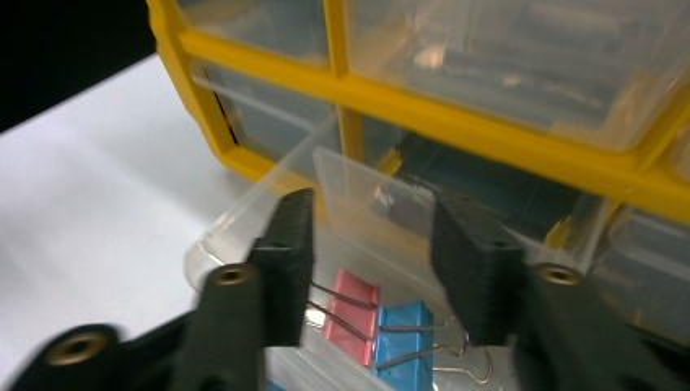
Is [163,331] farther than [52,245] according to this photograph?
No

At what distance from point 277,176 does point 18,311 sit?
0.227 m

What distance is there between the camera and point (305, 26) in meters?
0.160

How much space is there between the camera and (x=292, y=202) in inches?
3.74

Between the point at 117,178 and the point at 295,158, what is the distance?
23.9 cm

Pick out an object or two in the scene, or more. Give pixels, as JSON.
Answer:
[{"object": "pulled-out clear plastic drawer", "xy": [244, 220]}]

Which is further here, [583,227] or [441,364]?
[441,364]

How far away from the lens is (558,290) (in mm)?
65

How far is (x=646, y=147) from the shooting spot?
108 millimetres

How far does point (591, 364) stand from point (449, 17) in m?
0.110

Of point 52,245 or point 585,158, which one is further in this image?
point 52,245

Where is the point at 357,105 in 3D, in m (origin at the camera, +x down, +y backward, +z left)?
(-0.041, -0.163, -0.006)

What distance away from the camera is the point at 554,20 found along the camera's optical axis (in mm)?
103

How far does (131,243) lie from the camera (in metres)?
0.265

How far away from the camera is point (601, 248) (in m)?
0.143

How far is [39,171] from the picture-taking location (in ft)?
1.092

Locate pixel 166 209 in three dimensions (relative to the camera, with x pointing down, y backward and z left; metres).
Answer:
(0.011, -0.284, 0.143)

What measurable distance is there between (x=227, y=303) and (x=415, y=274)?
177mm
